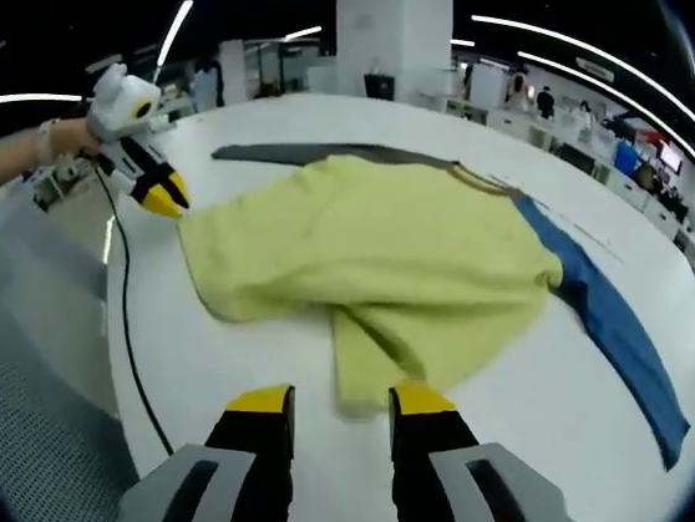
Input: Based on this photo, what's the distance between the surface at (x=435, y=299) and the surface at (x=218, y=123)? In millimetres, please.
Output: about 1004mm
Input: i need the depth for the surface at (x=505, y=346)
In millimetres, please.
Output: about 156mm
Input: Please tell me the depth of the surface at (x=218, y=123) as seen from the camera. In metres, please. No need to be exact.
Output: about 0.82m
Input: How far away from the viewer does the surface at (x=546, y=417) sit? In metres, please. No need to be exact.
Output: about 0.11m
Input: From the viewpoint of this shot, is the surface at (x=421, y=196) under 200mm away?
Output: nope
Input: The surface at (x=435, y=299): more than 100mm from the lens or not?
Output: yep
